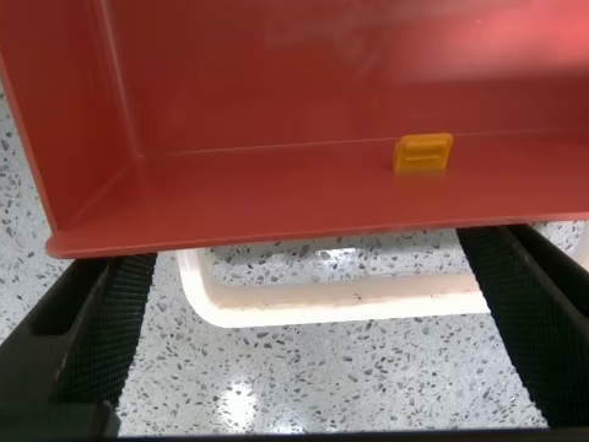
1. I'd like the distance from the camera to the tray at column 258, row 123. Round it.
14 centimeters
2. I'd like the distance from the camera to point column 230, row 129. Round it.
14 centimeters
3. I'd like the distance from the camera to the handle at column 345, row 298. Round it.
17 centimeters
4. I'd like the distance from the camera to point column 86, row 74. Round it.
11 centimeters
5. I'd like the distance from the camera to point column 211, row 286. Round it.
16 centimeters
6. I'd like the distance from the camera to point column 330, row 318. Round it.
17 centimeters
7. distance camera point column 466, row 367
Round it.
20 centimeters
